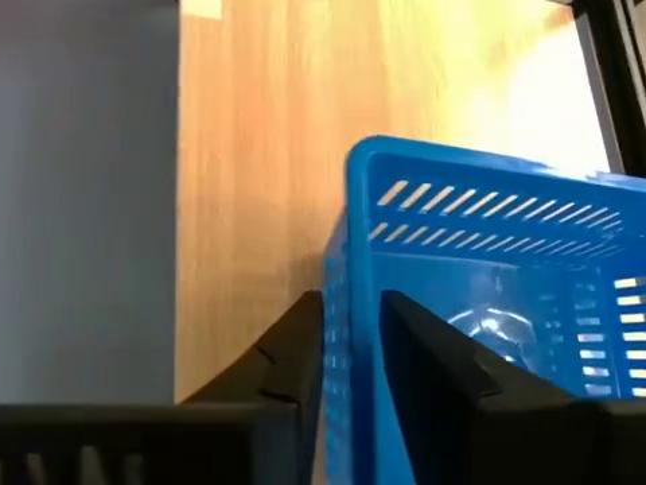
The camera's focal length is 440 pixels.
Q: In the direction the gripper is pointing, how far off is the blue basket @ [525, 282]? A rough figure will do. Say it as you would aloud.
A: sixty-six millimetres
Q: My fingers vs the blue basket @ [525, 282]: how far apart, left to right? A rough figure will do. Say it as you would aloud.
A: seventy-four millimetres right
